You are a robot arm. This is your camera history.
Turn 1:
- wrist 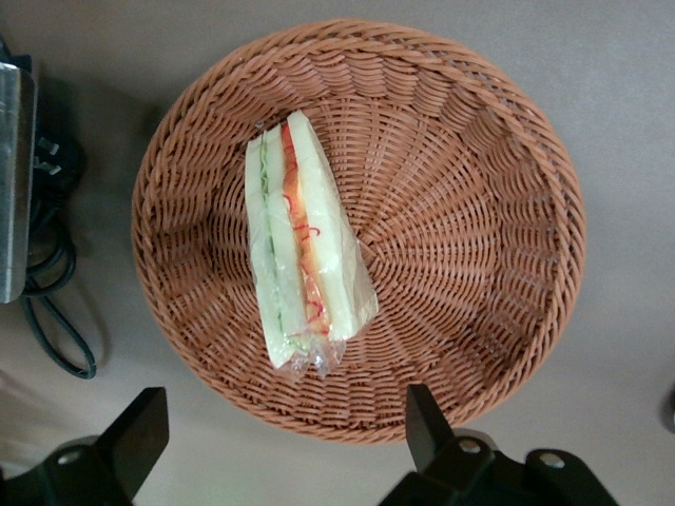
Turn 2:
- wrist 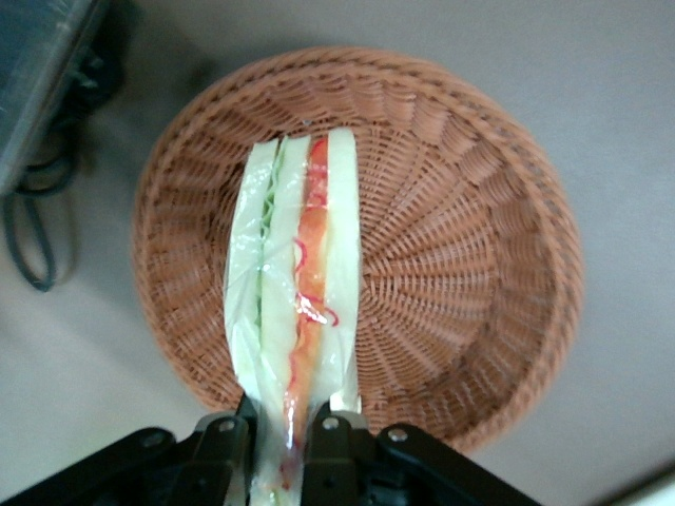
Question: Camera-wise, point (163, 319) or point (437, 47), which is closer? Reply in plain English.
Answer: Of point (437, 47) and point (163, 319), the one nearer the lens is point (437, 47).

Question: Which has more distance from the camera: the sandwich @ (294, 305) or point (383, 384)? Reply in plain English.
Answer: Of point (383, 384) and the sandwich @ (294, 305), the one sitting further away is point (383, 384).

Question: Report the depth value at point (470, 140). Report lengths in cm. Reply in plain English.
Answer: The depth of point (470, 140) is 22.9 centimeters.

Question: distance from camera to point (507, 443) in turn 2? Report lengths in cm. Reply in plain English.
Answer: The photo places point (507, 443) in turn 2 at a depth of 34.3 centimeters.

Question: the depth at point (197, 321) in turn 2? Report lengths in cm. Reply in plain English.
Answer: Point (197, 321) in turn 2 is at a depth of 32.4 centimeters.

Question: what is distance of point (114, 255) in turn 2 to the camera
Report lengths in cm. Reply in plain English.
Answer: The camera is separated from point (114, 255) in turn 2 by 35.9 centimeters.

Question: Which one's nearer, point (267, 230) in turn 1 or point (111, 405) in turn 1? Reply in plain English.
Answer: Measured from the camera, the closer of point (267, 230) in turn 1 and point (111, 405) in turn 1 is point (267, 230) in turn 1.

